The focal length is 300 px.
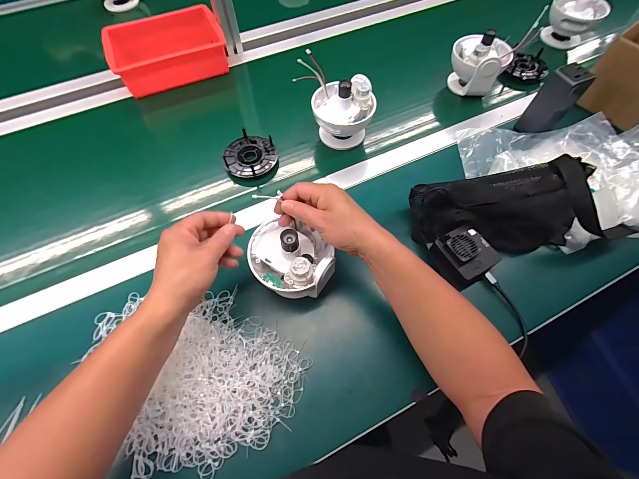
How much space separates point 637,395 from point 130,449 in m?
1.13

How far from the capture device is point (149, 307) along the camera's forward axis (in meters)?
0.31

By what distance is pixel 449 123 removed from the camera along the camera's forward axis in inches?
27.01

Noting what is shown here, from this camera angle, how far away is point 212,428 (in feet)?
1.22

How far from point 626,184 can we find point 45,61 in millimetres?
1690

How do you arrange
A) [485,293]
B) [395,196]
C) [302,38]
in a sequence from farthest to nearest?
[302,38], [395,196], [485,293]

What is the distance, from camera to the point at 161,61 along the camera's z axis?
625 millimetres

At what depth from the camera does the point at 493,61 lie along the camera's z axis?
1.876 feet

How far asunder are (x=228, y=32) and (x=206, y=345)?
68.2 cm

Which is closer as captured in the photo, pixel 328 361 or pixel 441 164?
pixel 328 361

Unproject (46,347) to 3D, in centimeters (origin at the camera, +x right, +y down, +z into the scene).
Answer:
(-39.2, 15.5, 43.5)

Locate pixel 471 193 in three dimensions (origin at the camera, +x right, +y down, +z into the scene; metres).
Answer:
(0.245, -0.075, 0.487)

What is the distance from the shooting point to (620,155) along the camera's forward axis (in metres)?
0.51

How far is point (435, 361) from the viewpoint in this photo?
14.10 inches

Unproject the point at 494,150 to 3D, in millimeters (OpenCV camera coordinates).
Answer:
(322, -164, 556)

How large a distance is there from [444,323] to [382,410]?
152 mm

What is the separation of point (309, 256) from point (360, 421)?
226 millimetres

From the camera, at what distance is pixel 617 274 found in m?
0.45

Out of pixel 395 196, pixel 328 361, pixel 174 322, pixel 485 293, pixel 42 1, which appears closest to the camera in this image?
pixel 174 322

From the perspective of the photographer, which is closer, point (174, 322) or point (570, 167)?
point (174, 322)

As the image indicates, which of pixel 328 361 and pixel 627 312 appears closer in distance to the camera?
pixel 328 361

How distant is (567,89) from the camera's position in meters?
0.49

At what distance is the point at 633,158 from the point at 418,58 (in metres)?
0.53
